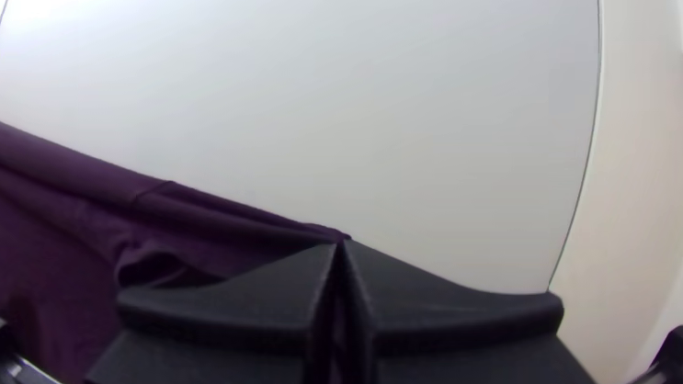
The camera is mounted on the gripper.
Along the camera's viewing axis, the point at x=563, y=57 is 59 cm out.
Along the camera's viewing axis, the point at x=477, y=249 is 65 cm out.
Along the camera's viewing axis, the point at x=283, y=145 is 57 cm out.
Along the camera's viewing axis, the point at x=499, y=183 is 62 cm out.
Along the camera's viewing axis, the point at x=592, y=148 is 63 cm out.
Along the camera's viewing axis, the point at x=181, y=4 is 50 cm out.
